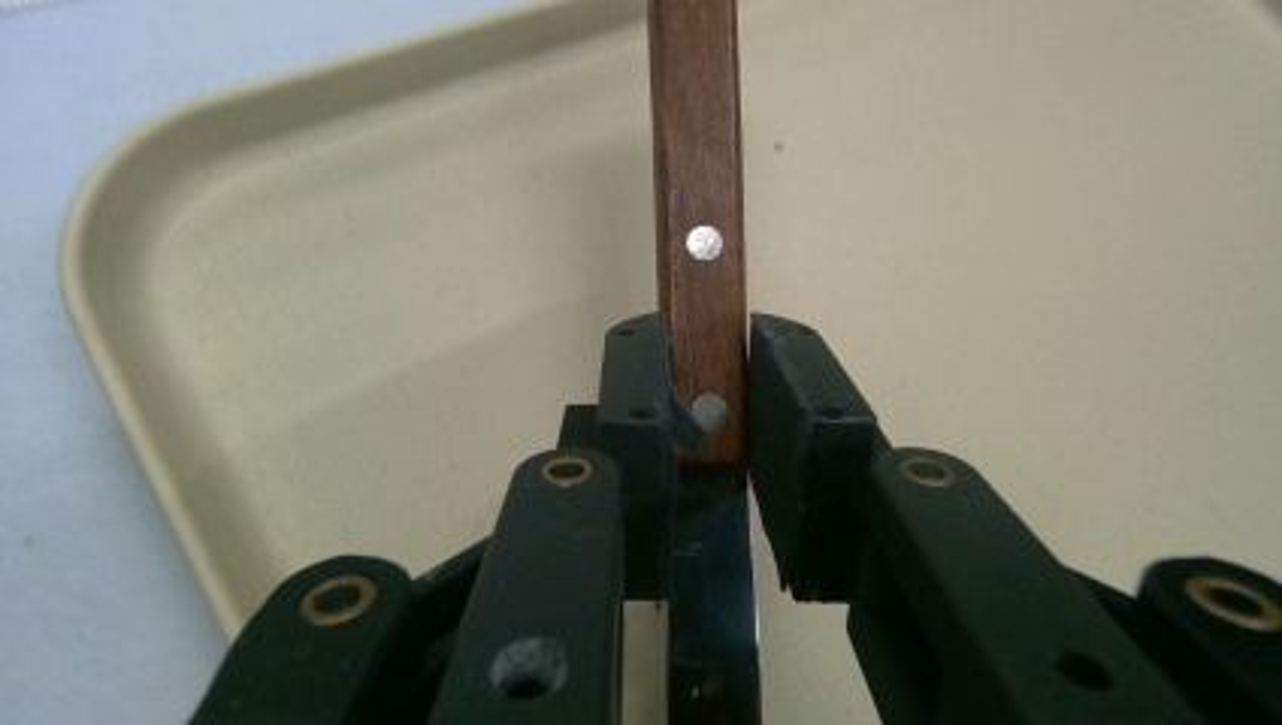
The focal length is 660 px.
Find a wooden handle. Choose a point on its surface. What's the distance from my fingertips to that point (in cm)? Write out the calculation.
Where the fingertips would meet: at (699, 374), depth ≈ 11.2 cm
Wooden handle: at (706, 143), depth ≈ 10.2 cm
Forward = object depth − fingertip depth = 10.2 − 11.2 = -1.0 cm
Right of the fingertips ≈ 0.0 cm
Down from the fingertips ≈ -3.6 cm
Straight-line distance = √(forward² + right² + down²) = √((-1.0)² + 0.0² + (-3.6)²) = 3.7 cm
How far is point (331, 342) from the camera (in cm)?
12.3
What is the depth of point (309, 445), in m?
0.12
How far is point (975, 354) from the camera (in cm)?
16.0
